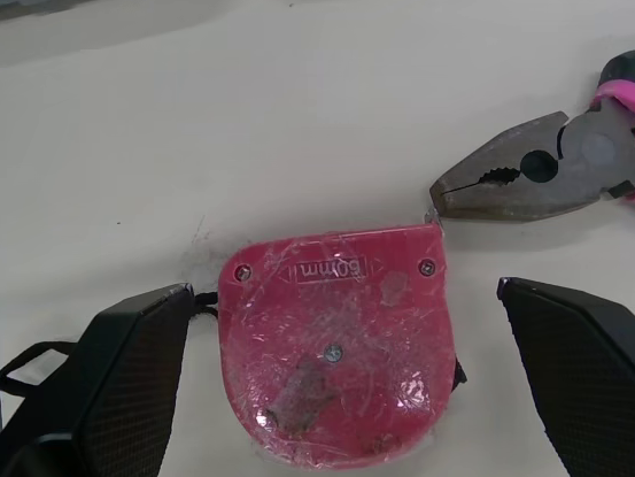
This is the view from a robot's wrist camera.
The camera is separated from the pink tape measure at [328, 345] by 0.103m.
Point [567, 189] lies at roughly 0.117m from the camera.
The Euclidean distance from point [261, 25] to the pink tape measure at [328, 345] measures 0.099m.
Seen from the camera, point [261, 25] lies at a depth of 0.141m.
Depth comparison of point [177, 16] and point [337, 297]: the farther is point [177, 16].
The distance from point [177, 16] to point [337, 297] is 0.102m.
